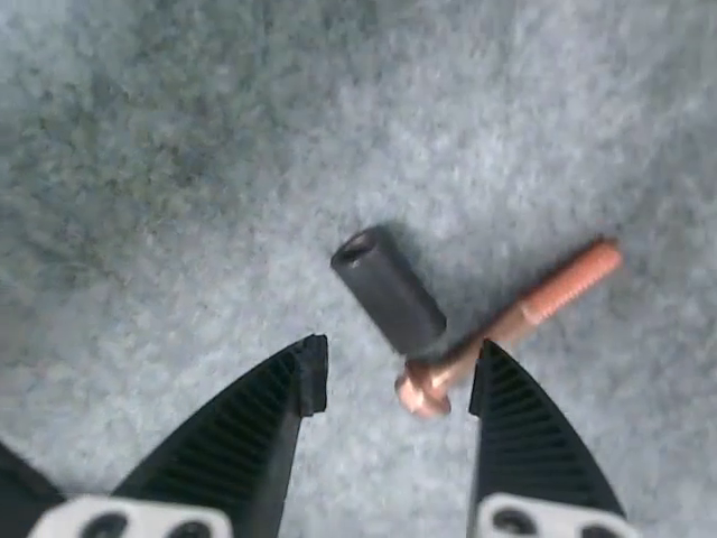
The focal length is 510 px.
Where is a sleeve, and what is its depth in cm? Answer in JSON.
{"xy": [389, 294], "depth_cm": 13.8}
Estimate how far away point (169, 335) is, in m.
0.163
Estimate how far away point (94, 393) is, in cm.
17.4
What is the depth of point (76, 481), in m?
0.193
